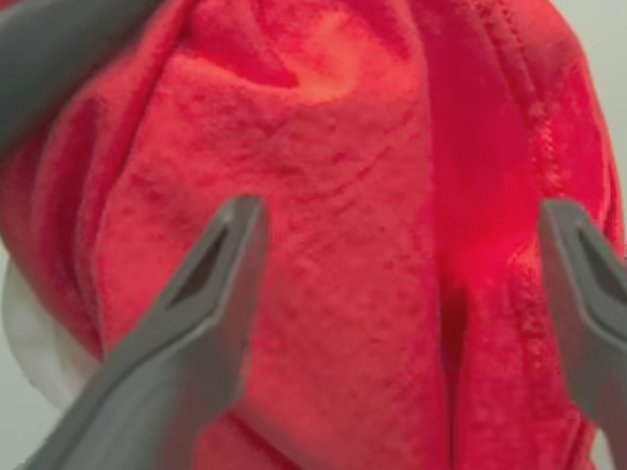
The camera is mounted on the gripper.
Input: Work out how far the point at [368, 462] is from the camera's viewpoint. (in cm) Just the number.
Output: 13.3
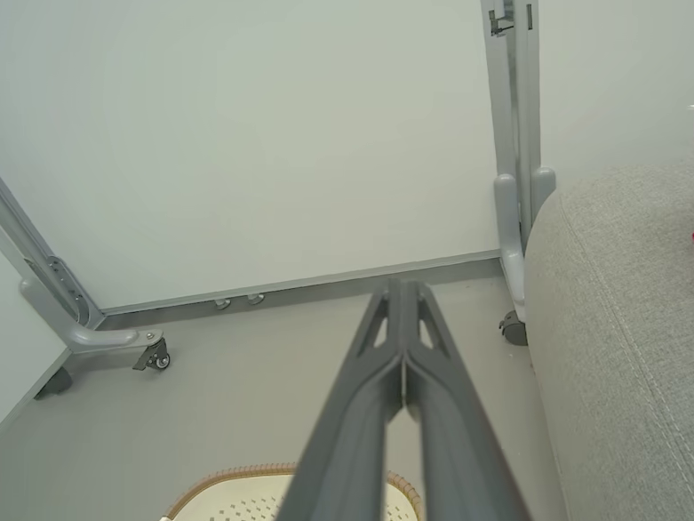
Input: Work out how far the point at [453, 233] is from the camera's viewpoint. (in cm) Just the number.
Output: 83.9
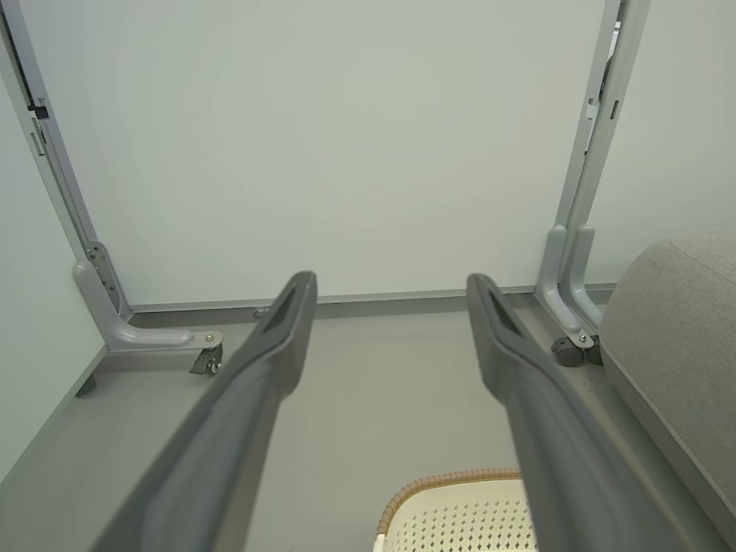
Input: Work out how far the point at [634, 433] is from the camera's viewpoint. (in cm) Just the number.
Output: 63.0
